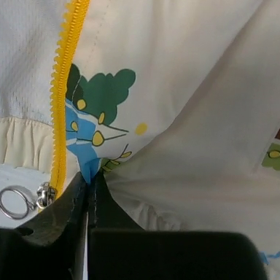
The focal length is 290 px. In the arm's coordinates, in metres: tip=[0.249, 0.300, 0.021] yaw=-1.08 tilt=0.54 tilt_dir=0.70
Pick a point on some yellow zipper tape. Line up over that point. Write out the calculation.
Yellow zipper tape: pixel (67, 66)
Going straight down, the gripper lands at: (90, 179)
Offset right in the picture ≈ -0.006 m
Offset up in the picture ≈ 0.058 m
Picture right, in the arm's axes = (cos(yaw), sin(yaw)) = (cos(-1.08), sin(-1.08)) = (0.471, -0.882)
Picture up, in the arm's axes = (-sin(yaw), cos(yaw)) = (0.882, 0.471)
Move = offset right × picture right + offset up × picture up = -0.006 × (0.471, -0.882) + 0.058 × (0.882, 0.471) = (0.048, 0.033) m
New position = tip + move = (0.249, 0.300) + (0.048, 0.033) = (0.297, 0.333) m
Length of the move = √(0.048² + 0.033²) = 0.058 m
Lined up before moving (within 0.02 m)? 0.058 ≥ 0.02, so no
